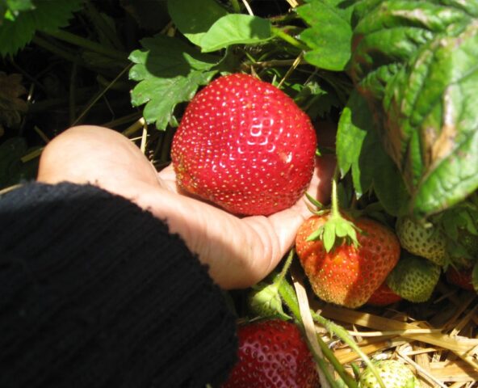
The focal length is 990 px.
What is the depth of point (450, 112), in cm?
28.7
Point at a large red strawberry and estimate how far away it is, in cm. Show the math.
Position in the image: (244, 146)
Edges: (184, 114), (308, 182)
Apparent size = sqrt((308 - 184)**2 + (182 - 114)**2) = 141 px
Physical size ~ 5.3 cm
Distance = focal length * physical size / apparent size = 990 * 5.3 / 141 = 37.2 cm
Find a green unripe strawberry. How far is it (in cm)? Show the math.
Position in the image: (413, 278)
Edges: (387, 278), (439, 277)
Apparent size = sqrt((439 - 387)**2 + (278 - 277)**2) = 52 px
Physical size ~ 2.1 cm
Distance = focal length * physical size / apparent size = 990 * 2.1 / 52 = 40.0 cm
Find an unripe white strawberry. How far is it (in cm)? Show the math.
Position in the image: (422, 240)
Edges: (396, 223), (446, 257)
Apparent size = sqrt((446 - 396)**2 + (257 - 223)**2) = 60 px
Physical size ~ 2.3 cm
Distance = focal length * physical size / apparent size = 990 * 2.3 / 60 = 38.0 cm
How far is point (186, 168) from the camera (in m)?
0.379
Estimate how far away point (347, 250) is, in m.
0.380
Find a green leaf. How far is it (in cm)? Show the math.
Position in the image: (368, 157)
Edges: (345, 107), (394, 213)
Apparent size = sqrt((394 - 345)**2 + (213 - 107)**2) = 117 px
Physical size ~ 4.1 cm
Distance = focal length * physical size / apparent size = 990 * 4.1 / 117 = 34.7 cm
